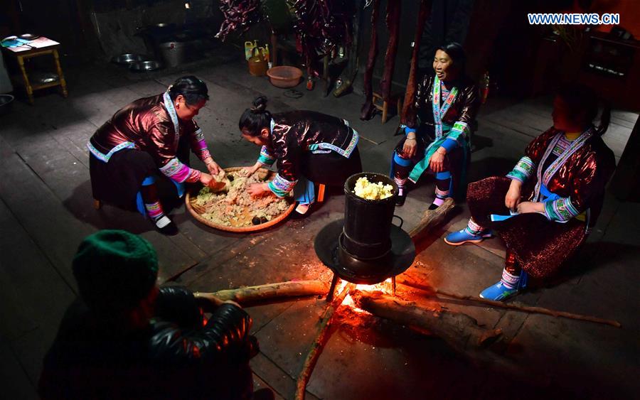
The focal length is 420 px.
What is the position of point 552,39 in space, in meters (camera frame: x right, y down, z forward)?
(4.25, -2.93, 7.73)

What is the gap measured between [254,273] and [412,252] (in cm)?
156

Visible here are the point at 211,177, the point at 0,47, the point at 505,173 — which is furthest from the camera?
the point at 0,47

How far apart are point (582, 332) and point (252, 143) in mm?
4781

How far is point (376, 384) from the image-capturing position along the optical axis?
3.15m

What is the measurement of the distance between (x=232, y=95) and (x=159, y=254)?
15.3ft

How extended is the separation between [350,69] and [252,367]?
638 cm

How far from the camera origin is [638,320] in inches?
147

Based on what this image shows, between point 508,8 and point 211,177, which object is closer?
point 211,177

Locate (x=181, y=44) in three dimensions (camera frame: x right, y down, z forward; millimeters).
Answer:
(-2978, -3354, 9133)

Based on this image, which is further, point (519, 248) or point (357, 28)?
point (357, 28)

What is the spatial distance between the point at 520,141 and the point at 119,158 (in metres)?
5.73

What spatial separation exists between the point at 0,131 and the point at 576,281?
7.98m

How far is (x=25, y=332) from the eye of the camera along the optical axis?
3.46 metres

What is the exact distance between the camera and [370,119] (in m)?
7.39

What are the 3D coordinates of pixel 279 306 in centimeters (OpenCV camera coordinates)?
(-36, 94, 375)

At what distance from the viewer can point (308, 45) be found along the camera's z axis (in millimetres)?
5949

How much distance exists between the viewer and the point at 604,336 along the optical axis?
11.8ft

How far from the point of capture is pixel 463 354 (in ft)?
10.9

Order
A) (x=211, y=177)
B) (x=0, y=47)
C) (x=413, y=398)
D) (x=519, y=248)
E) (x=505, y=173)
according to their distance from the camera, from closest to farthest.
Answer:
(x=413, y=398) → (x=519, y=248) → (x=211, y=177) → (x=505, y=173) → (x=0, y=47)

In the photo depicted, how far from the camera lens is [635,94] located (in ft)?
25.2

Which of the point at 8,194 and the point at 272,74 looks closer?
the point at 8,194

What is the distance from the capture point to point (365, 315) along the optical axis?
3.68 metres
